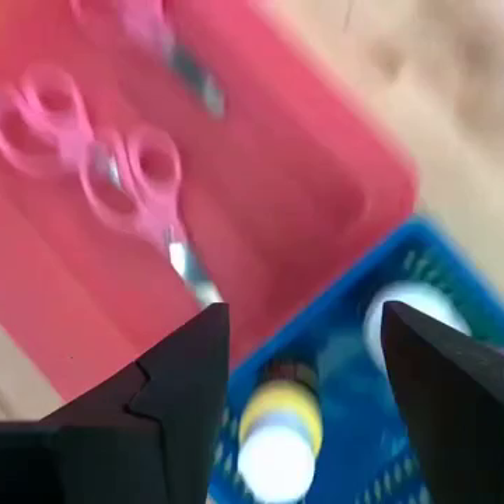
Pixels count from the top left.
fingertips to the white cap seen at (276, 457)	0.07 m
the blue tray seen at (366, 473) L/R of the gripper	right
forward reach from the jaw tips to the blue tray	0.10 m
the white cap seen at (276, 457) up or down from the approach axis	down
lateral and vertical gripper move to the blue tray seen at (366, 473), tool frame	0.04 m to the right, 0.15 m down
